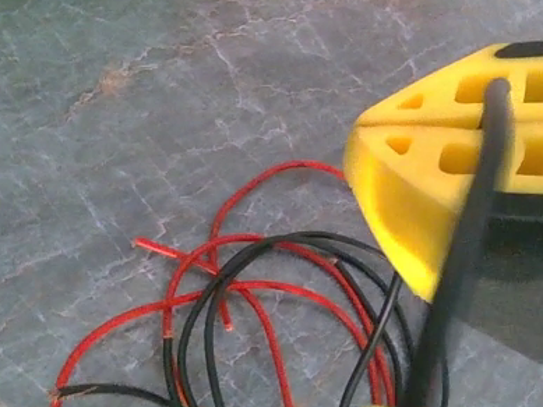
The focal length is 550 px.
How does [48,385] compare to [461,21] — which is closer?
[48,385]

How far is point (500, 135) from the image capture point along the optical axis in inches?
3.79

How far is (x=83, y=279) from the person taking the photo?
214 mm

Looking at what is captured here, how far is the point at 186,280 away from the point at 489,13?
0.349 m

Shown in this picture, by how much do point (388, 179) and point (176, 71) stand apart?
0.191 meters

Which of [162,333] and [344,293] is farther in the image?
[344,293]

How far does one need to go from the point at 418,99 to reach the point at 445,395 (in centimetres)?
18.4

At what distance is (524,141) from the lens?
0.101m

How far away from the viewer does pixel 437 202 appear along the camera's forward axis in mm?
98

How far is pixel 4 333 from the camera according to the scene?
0.639 ft

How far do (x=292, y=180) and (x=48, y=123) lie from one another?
0.112m

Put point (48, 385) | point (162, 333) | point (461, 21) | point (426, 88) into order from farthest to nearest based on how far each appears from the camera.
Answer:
point (461, 21) → point (162, 333) → point (48, 385) → point (426, 88)

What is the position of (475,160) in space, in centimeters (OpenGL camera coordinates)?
(3.9, 0.8, -10.3)

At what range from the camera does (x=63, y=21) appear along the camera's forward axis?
0.264 m

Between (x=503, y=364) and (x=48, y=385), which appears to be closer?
(x=48, y=385)

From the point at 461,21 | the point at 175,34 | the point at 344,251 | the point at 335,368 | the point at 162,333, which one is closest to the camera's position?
the point at 162,333

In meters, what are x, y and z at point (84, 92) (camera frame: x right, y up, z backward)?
(-0.082, 0.048, -0.251)

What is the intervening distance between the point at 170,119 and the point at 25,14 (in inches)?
3.01

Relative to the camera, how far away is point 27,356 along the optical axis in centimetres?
19.4

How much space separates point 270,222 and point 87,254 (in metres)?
0.083

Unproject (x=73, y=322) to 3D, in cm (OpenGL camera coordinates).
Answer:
(-7.2, -4.4, -20.5)

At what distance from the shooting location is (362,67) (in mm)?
338

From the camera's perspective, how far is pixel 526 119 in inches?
4.06
